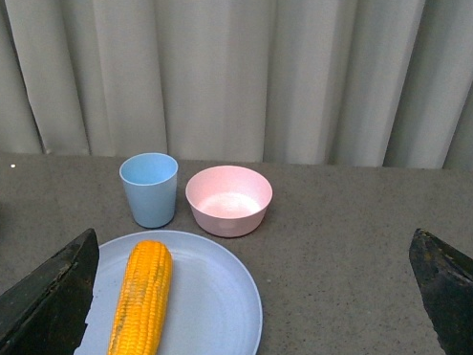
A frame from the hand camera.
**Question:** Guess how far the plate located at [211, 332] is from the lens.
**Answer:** 38.7 cm

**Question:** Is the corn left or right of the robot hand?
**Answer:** left

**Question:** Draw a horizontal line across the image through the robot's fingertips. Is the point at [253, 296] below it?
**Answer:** yes

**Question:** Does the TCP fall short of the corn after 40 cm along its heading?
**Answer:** no

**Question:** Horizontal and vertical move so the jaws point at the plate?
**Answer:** 1.2 cm left, 28.3 cm down

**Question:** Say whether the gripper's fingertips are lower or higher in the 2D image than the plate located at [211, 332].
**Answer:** higher

